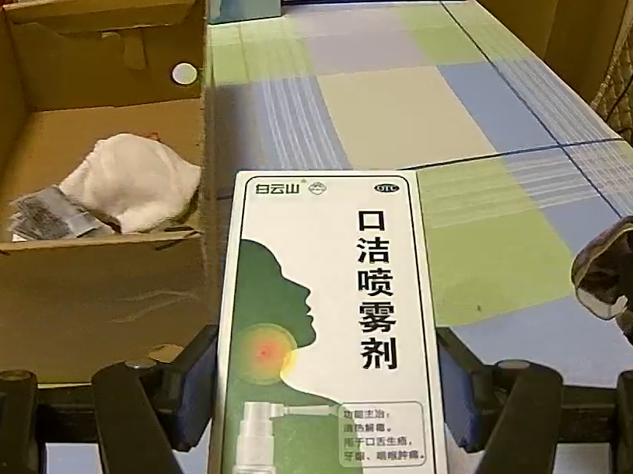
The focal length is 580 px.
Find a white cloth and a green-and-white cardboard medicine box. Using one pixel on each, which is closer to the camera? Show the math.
White cloth: at (134, 183), depth: about 43.3 cm
Green-and-white cardboard medicine box: at (329, 404), depth: about 12.8 cm
Depths: 12.8 < 43.3
Answer: green-and-white cardboard medicine box
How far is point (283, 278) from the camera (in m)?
0.15
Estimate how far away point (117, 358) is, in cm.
32.4
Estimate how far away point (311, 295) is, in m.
0.15
